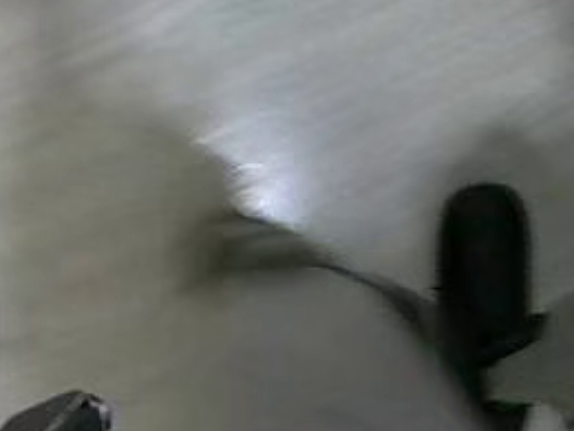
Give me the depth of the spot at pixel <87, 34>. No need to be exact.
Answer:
about 61 cm
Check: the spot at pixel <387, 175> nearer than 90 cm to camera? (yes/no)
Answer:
yes
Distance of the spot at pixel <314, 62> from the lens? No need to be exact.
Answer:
about 62 cm
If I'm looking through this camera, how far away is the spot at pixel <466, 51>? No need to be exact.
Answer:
about 64 cm
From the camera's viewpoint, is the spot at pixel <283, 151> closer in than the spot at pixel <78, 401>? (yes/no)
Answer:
no
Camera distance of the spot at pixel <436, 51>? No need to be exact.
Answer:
about 63 cm
